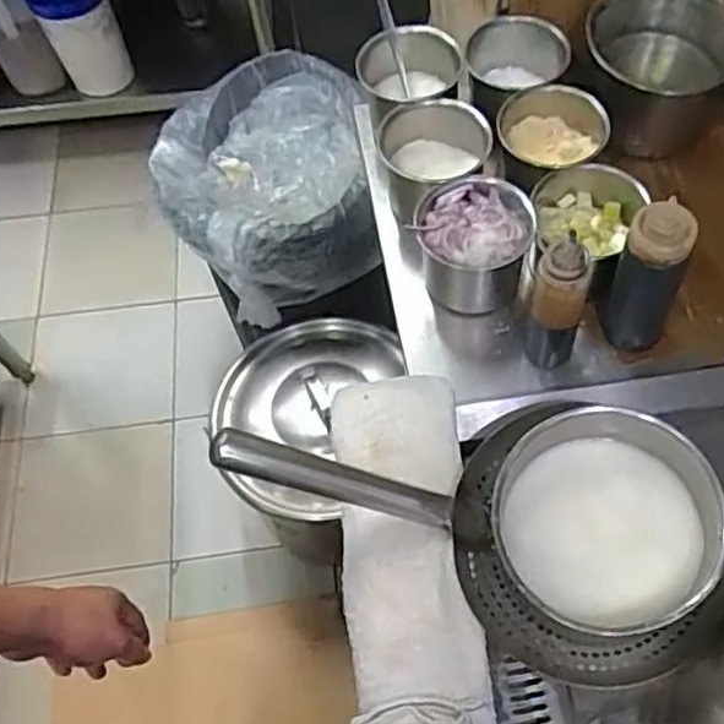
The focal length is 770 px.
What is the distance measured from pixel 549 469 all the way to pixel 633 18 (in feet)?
1.85

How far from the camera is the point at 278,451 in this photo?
60.3 cm

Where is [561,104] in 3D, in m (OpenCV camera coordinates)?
(0.219, -0.279, 0.843)

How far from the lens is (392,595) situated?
0.62 m

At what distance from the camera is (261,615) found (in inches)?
54.09

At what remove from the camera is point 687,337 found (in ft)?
2.51

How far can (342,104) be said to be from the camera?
1278mm

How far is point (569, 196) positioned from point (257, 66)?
0.69 m

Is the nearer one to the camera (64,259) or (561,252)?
(561,252)

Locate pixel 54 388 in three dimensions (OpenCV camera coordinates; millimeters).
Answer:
(-626, 60, 1669)

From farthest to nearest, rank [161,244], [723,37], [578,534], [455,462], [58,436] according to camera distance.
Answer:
[161,244] → [58,436] → [723,37] → [455,462] → [578,534]

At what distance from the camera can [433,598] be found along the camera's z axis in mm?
615

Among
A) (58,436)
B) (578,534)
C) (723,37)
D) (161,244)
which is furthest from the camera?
(161,244)

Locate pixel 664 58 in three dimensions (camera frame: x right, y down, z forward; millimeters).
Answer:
(355, -354, 896)

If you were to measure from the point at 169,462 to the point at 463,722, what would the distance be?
1175mm

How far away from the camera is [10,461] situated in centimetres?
157.9

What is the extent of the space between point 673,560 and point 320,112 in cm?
95.7

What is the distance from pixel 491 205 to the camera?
0.77m

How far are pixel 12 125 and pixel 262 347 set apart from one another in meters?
0.99

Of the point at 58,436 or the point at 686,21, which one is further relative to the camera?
the point at 58,436

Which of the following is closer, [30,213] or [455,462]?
[455,462]

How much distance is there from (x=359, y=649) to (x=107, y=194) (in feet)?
5.12

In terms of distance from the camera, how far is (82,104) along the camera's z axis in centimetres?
186.7
